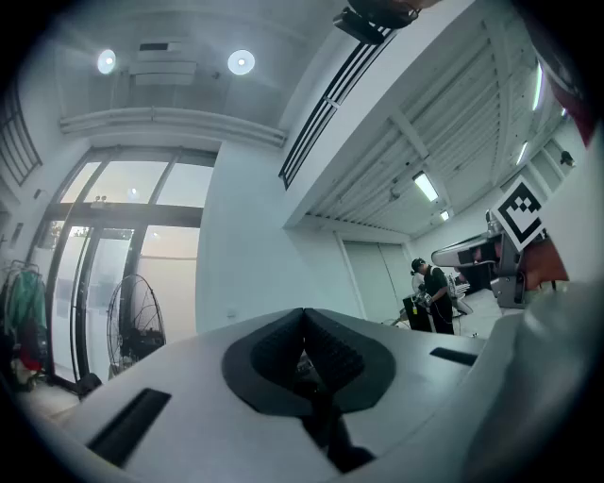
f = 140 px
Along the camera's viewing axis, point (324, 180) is 160.6 cm out.
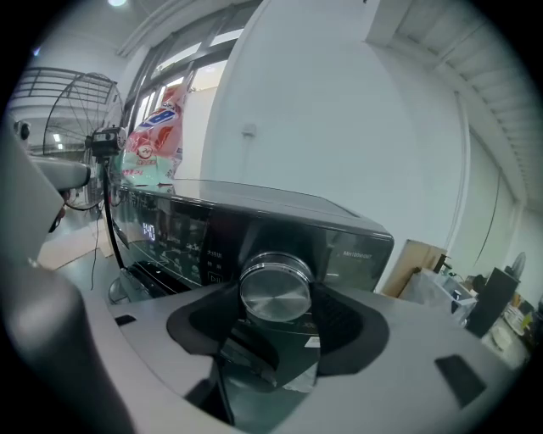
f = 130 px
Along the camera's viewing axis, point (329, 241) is 9.3 cm out.
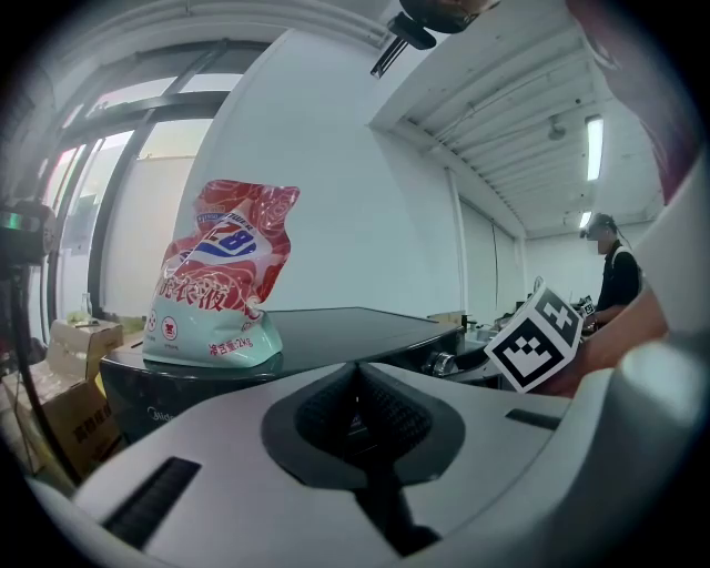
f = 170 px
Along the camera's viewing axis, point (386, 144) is 127.6 cm out.
